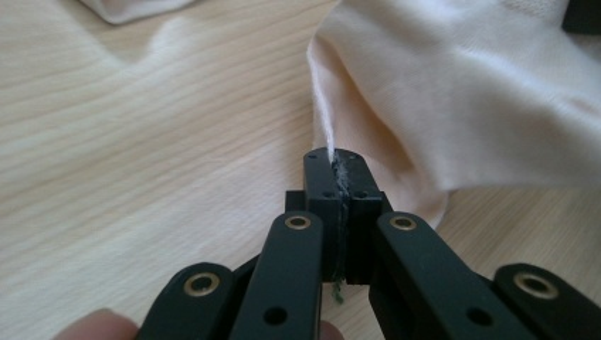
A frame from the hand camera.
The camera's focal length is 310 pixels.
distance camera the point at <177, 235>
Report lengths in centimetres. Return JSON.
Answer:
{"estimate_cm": 10.7}
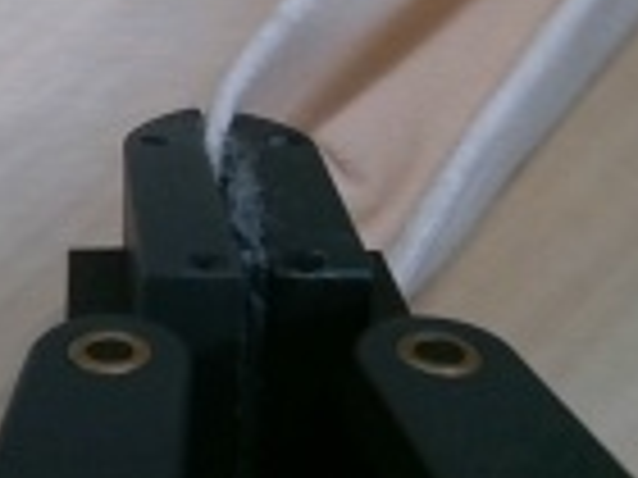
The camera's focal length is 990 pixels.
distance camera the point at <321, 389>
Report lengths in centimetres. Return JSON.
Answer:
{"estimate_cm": 8.4}
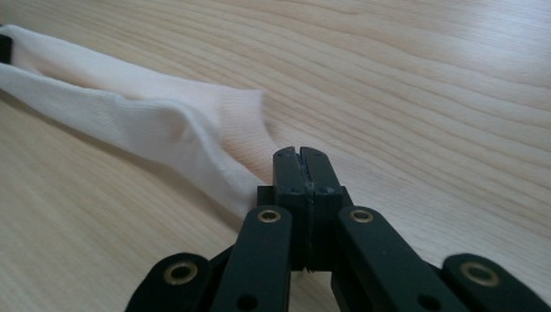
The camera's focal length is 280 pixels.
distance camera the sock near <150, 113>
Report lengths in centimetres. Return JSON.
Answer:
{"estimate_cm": 12.6}
